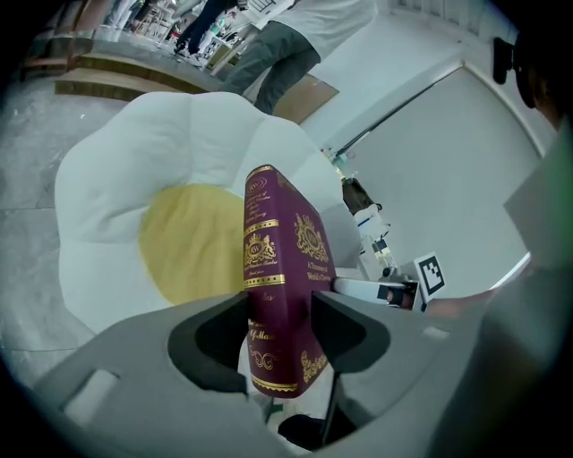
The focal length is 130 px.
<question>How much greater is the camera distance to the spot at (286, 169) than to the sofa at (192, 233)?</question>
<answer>~24.3 centimeters</answer>
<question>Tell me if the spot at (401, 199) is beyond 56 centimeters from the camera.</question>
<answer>yes</answer>
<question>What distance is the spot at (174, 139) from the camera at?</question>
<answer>~23.5 centimeters</answer>
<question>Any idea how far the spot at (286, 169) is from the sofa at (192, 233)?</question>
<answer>~38.4 centimeters</answer>
